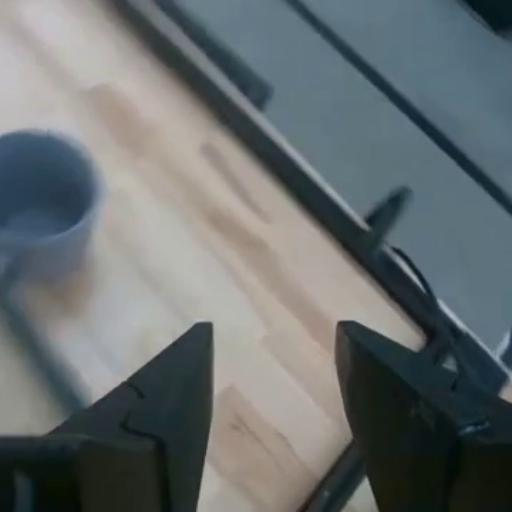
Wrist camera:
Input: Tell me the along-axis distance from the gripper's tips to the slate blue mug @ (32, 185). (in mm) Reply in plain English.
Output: Along the gripper's pointing direction, the slate blue mug @ (32, 185) lies ahead of the fingertips by 257 millimeters.
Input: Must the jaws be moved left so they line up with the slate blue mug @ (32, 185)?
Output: yes
